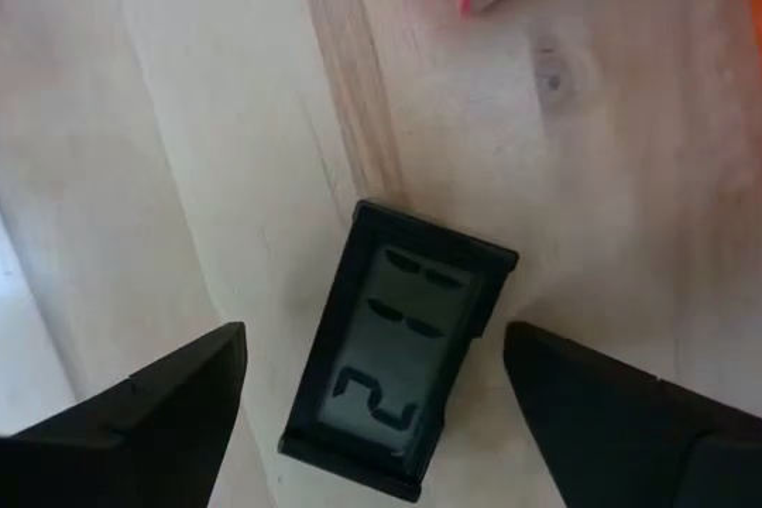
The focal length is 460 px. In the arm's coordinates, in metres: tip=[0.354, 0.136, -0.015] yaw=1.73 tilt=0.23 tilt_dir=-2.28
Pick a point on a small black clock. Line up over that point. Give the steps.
Small black clock: pixel (421, 277)
Going straight down, the gripper lands at: (380, 338)
Error right in the image ≈ 0.009 m
Error up in the image ≈ 0.019 m
Image right, in the arm's axes = (cos(yaw), sin(yaw)) = (cos(1.73), sin(1.73)) = (-0.159, 0.987)
Image up, in the arm's axes = (-sin(yaw), cos(yaw)) = (-0.987, -0.159)
Move = error right × image right + error up × image up = 0.009 × (-0.159, 0.987) + 0.019 × (-0.987, -0.159) = (-0.020, 0.006) m
Goal = tip + move = (0.354, 0.136) + (-0.020, 0.006) = (0.334, 0.142) m
Distance to move = √((-0.020)² + 0.006²) = 0.021 m
Lined up to begin with (within 0.02 m)? 0.021 ≥ 0.02, so no
